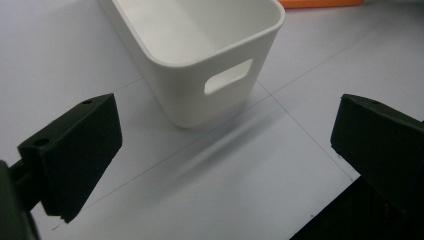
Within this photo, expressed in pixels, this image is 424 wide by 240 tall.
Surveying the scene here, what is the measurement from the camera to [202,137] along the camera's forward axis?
20.1 cm

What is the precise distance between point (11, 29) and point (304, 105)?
0.349m

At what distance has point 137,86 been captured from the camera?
0.739ft

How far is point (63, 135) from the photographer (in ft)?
0.199

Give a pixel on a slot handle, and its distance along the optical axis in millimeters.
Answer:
(227, 83), 163 millimeters

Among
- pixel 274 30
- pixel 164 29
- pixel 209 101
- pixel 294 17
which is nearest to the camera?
pixel 274 30

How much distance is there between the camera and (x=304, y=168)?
190 millimetres

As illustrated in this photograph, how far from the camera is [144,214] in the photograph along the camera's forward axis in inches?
6.59

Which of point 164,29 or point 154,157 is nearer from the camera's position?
point 154,157

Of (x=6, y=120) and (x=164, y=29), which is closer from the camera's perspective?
(x=6, y=120)

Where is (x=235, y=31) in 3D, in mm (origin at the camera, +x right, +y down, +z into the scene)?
(22, -84, 205)

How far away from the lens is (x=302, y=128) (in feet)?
0.685

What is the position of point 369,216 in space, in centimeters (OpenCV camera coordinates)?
(12.6, 7.7, 17.3)

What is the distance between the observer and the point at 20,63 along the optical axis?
234 mm

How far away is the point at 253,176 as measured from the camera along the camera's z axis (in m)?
0.185

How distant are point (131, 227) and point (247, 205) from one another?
3.57 inches

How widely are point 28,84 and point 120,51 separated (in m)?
0.097

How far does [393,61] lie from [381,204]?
0.573ft
